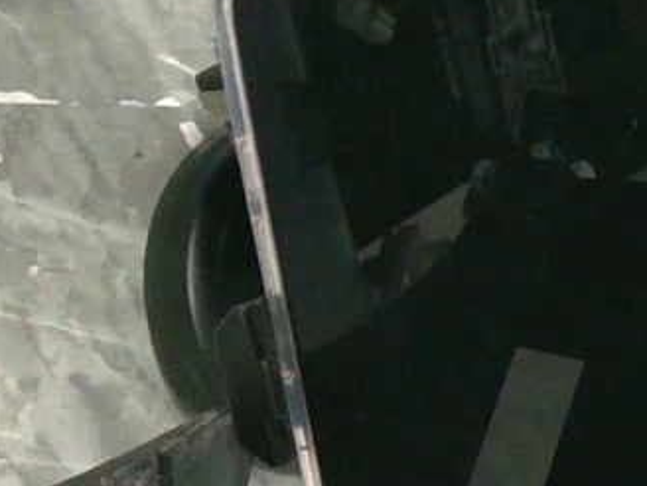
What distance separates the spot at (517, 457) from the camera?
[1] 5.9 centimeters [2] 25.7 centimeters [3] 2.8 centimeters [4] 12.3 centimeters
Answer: 4
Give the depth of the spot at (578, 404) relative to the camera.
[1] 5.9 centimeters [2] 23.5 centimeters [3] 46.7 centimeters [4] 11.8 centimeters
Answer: 4
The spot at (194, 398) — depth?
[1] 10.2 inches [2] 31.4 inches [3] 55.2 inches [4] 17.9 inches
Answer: 1
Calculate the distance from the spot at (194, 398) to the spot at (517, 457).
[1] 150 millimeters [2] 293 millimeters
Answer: 1
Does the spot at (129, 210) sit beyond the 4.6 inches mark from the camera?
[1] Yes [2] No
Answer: 1
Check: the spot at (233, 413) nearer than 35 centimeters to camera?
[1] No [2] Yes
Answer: 2
